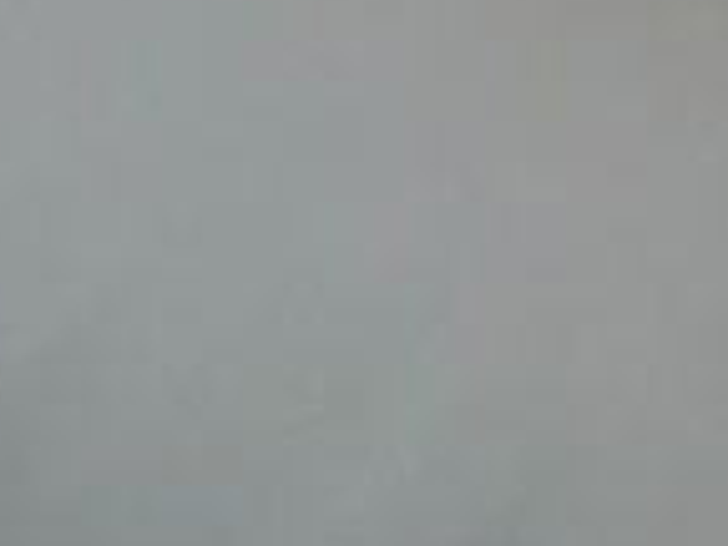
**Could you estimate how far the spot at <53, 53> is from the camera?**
Around 27.0cm.

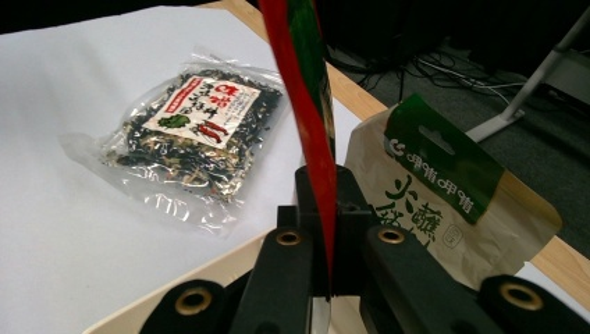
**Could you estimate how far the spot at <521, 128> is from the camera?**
Around 148.5cm.

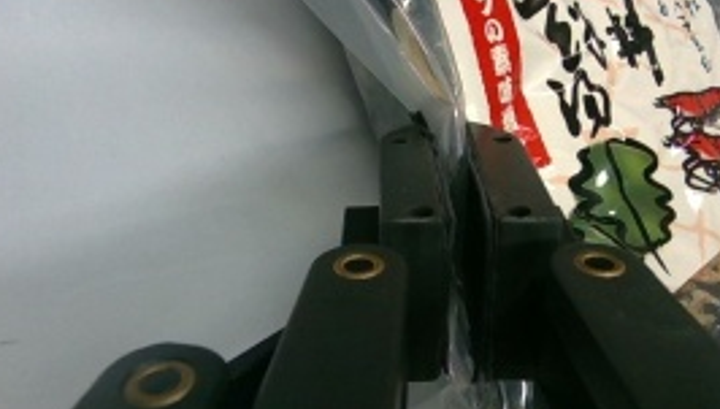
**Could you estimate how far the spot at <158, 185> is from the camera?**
Around 10.2cm.

